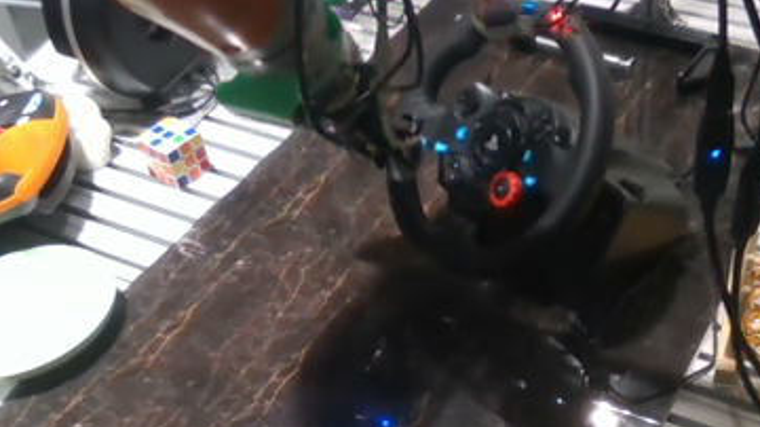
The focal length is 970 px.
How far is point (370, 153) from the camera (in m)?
1.001
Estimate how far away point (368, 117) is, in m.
0.883
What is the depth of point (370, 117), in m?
0.886
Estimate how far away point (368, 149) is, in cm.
99.7
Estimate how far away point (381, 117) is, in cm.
89.9
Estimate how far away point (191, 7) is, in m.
0.658
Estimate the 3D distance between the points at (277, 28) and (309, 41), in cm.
4.1
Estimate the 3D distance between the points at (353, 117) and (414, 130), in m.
0.066
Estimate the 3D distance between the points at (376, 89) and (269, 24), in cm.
18.6
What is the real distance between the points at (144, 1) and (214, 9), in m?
0.045
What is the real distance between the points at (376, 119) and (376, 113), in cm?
0.6
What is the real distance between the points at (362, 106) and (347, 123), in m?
0.020
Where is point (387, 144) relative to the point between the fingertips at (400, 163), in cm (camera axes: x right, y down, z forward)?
-0.5, -0.4, -7.1
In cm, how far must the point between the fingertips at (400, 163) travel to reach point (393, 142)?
7.3
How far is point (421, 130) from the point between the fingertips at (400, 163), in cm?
11.5
